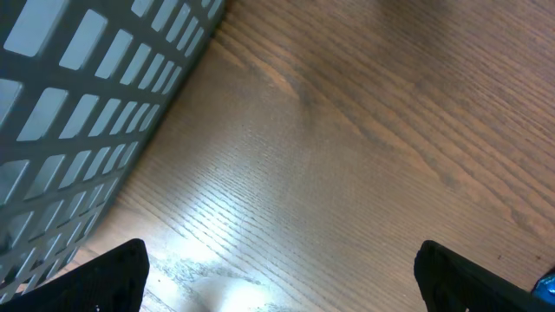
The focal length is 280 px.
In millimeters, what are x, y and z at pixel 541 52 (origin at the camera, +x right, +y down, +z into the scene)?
(253, -101, 270)

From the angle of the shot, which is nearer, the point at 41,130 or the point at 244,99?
the point at 41,130

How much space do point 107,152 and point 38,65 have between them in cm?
10.3

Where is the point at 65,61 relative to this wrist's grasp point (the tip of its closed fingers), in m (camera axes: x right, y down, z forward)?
(-0.086, -0.072, 0.017)

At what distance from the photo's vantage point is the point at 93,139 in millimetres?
167

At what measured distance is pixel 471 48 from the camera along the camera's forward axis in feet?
0.891

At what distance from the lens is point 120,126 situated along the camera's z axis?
192mm

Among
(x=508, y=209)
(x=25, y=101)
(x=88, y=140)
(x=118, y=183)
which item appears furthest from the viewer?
(x=508, y=209)

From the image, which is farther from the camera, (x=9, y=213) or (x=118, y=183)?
(x=118, y=183)

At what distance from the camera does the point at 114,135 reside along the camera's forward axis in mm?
190

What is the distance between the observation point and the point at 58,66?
11.1 cm

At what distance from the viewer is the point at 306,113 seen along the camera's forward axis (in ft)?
0.921

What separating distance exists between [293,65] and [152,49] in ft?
0.471

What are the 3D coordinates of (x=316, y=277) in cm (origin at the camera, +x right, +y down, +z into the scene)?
(3.9, 12.6, 29.2)

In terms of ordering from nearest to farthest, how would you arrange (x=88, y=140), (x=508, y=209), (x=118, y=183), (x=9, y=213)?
(x=9, y=213)
(x=88, y=140)
(x=118, y=183)
(x=508, y=209)

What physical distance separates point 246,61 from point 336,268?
9.04 inches

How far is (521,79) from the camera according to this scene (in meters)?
0.272

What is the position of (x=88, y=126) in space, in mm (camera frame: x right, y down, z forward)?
(-106, -17, 154)

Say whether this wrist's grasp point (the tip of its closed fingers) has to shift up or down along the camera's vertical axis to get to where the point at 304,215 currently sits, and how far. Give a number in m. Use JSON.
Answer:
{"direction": "down", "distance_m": 0.026}

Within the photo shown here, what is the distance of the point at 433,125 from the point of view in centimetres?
27.8

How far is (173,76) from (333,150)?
16.1cm

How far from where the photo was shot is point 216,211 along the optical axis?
29.0 centimetres

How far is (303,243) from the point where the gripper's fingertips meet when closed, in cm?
20.4

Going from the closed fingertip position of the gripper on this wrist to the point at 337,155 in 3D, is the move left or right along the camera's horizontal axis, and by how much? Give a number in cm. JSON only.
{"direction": "right", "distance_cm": 5.9}

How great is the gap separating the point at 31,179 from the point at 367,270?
0.283 m

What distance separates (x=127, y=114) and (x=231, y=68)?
0.395 ft

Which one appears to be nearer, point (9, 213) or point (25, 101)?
point (25, 101)
